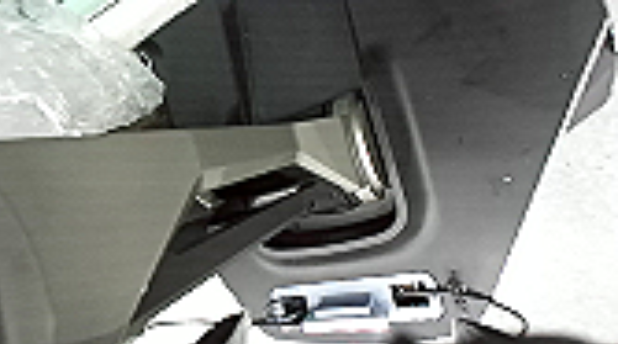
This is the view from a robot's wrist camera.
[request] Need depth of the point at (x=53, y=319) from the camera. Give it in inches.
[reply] It's roughly 4.0 in from the lens.
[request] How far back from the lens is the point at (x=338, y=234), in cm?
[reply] That's 43.0 cm.
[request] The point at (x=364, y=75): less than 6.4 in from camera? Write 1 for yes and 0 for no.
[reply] 0
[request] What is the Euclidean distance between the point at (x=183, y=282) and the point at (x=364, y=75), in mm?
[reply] My estimate is 309 mm.
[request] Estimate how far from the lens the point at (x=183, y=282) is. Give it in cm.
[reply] Around 15.4 cm.
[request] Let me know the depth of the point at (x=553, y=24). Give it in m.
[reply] 0.325 m from the camera.
